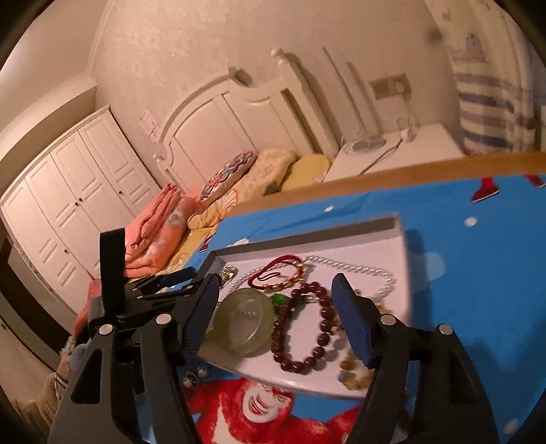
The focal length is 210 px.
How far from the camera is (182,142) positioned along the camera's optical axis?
1407mm

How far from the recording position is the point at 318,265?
24.0 cm

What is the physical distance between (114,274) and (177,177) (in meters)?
1.827

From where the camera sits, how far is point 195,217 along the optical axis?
3.615ft

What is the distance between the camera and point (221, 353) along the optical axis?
0.673 ft

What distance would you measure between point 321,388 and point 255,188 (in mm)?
816

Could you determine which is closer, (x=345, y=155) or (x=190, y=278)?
(x=190, y=278)

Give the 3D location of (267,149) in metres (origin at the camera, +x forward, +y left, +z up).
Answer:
(1.137, 0.038, 0.434)

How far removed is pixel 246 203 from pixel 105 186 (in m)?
2.048

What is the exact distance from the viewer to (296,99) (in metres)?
0.833

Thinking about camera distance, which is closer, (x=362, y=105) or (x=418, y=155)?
(x=418, y=155)

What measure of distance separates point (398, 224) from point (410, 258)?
3.7cm

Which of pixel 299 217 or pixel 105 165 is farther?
pixel 105 165

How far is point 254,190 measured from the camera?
879 mm

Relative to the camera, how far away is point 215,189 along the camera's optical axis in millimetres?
958

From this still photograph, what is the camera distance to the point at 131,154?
1.855 m

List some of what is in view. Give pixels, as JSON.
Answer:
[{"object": "dark red bead bracelet", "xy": [303, 334]}, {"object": "green jade bangle", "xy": [244, 321]}, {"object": "red cord bracelet", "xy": [276, 273]}]

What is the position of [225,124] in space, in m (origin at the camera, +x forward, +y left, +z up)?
(1.131, 0.290, 0.607)
